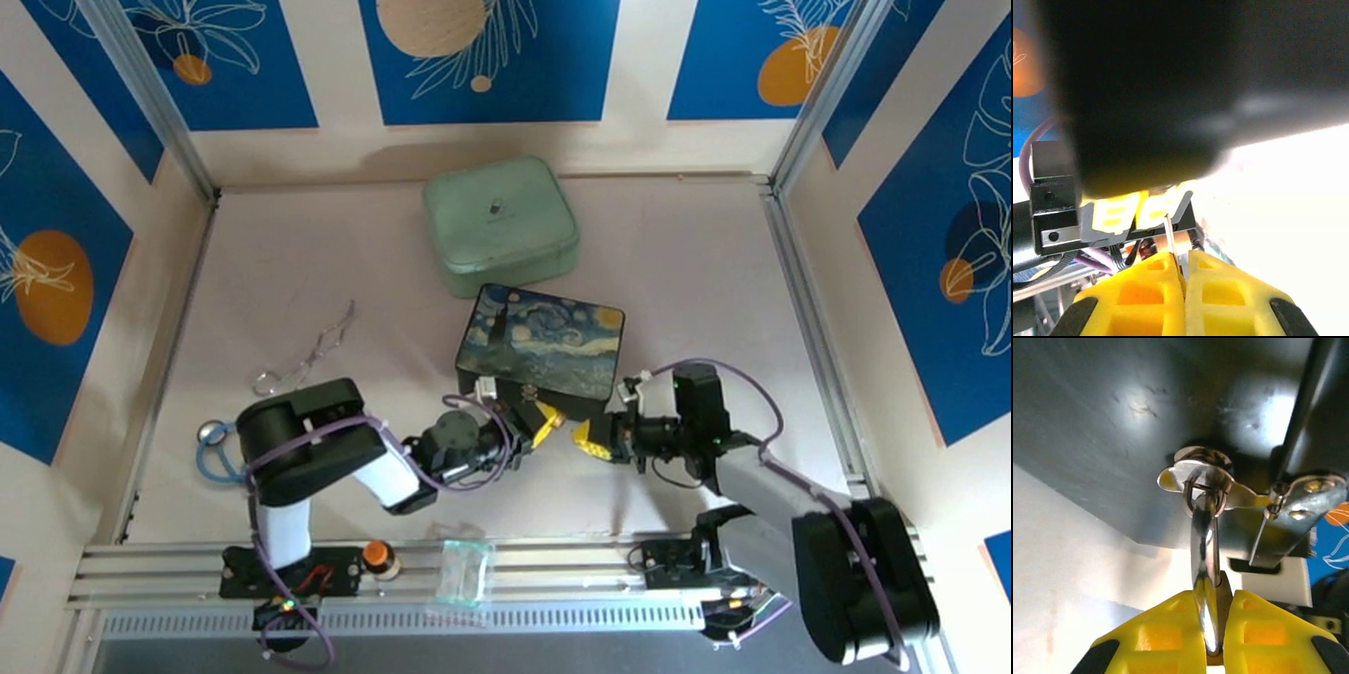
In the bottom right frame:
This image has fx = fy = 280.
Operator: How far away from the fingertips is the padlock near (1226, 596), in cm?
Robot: 1.4 cm
